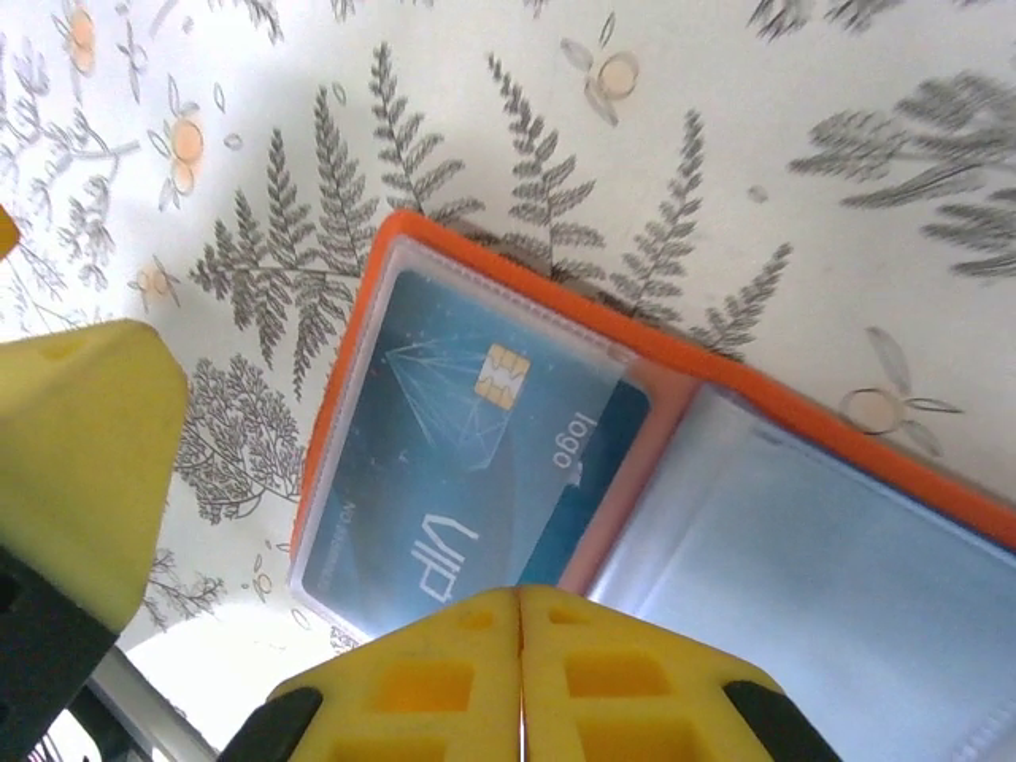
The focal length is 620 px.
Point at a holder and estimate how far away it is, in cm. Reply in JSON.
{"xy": [826, 524], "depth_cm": 10.0}
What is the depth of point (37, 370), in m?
0.077
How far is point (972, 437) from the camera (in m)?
0.096
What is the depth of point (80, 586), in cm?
7.6
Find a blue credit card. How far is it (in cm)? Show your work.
Pixel: (477, 438)
Endpoints: (347, 432), (579, 537)
Size in the image = sqrt((579 - 347)^2 + (537 - 432)^2) = 255 px
Actual size ≈ 5.4 cm
Distance = focal length * actual size / size in the image = 620 * 5.4 / 255 = 13.1 cm
